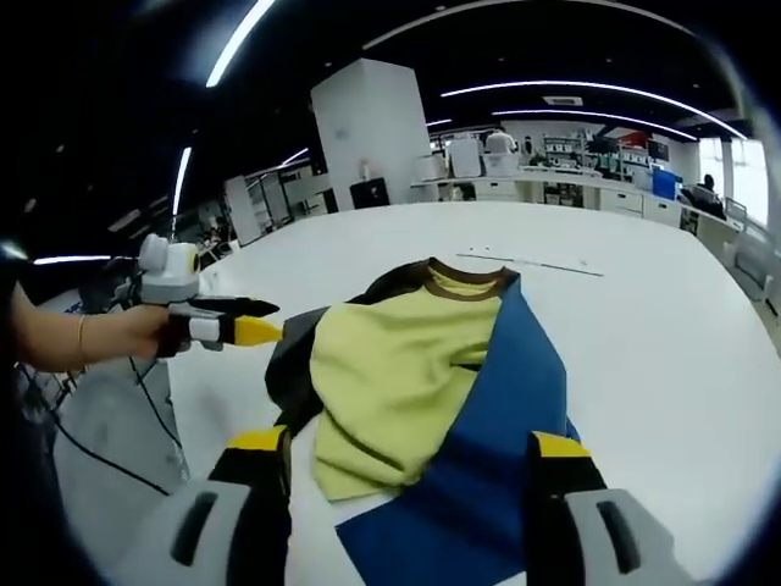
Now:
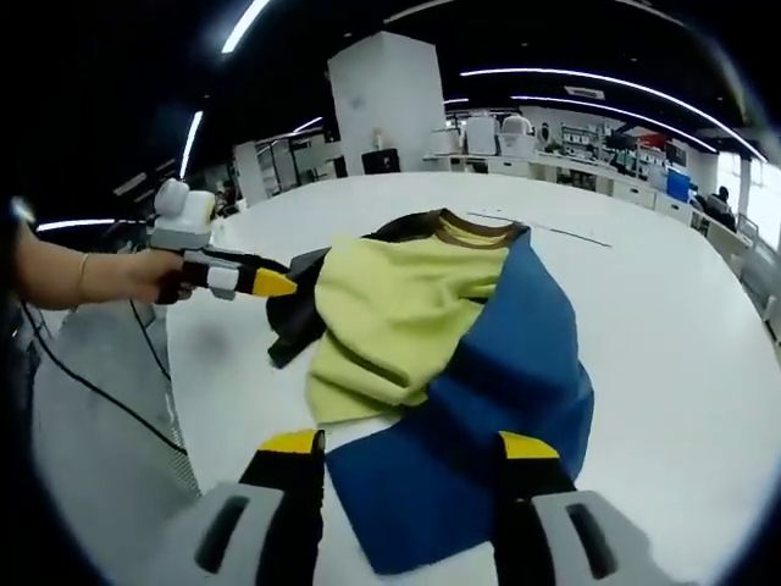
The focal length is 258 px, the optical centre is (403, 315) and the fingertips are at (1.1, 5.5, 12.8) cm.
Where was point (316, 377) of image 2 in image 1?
[322, 461]
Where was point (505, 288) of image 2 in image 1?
[497, 353]
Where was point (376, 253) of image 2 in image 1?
[368, 319]
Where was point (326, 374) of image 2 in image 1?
[330, 458]
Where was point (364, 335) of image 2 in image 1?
[361, 418]
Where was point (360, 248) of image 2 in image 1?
[352, 315]
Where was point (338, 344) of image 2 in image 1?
[338, 427]
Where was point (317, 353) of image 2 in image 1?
[319, 433]
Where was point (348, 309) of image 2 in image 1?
[344, 389]
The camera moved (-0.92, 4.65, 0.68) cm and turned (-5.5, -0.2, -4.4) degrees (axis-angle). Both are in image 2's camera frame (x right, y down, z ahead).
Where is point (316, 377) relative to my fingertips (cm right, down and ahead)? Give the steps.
Same point in image 1: (322, 461)
Lens distortion: too large to triangulate
Depth by eye ≈ 18.7 cm
Right of the camera ≈ -6.7 cm
Down from the camera ≈ 4.8 cm
From the fingertips = (right, down, depth) - fingertips = (-6.7, 4.8, 18.7) - (1.1, 5.5, 12.8) = (-7.8, -0.7, 5.9) cm
Between the fingers? no
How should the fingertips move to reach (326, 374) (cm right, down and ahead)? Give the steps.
Same point in image 1: (330, 458)
Lens distortion: too large to triangulate
Depth by eye ≈ 18.0 cm
Right of the camera ≈ -5.6 cm
Down from the camera ≈ 4.3 cm
From the fingertips = (right, down, depth) - fingertips = (-5.6, 4.3, 18.0) - (1.1, 5.5, 12.8) = (-6.7, -1.2, 5.2) cm
Between the fingers? no
